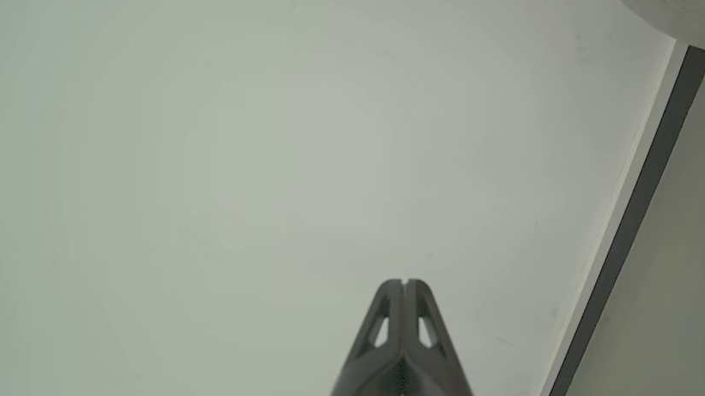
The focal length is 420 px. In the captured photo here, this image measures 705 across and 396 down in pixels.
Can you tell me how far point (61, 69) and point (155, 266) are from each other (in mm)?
325

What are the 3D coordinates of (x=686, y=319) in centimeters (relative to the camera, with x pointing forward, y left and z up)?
(56.3, -51.0, -18.0)

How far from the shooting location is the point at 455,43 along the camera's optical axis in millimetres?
611

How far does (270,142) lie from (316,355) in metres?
0.44

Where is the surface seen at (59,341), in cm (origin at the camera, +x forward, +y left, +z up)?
(85.8, 57.4, -28.3)

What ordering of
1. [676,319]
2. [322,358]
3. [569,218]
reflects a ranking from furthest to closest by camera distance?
[322,358], [569,218], [676,319]

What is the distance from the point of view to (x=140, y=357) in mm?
870

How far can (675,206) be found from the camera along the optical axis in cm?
62.6

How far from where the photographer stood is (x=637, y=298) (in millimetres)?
685

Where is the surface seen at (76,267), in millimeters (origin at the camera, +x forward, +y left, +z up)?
(788, 482, -125)

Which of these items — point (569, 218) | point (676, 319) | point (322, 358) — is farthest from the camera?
point (322, 358)

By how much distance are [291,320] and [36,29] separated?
22.60 inches

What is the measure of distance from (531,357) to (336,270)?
0.47 m

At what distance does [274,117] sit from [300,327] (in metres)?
0.41

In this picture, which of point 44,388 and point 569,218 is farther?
point 44,388

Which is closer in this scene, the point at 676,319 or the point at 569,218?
the point at 676,319

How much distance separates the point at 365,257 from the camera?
0.76 metres

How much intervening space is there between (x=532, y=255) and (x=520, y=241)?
0.138ft

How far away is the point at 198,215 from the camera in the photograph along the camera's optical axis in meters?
0.74

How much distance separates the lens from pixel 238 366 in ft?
2.87

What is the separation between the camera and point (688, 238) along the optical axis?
58.6 centimetres

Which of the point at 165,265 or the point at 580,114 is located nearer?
the point at 580,114

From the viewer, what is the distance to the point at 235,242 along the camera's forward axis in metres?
0.76
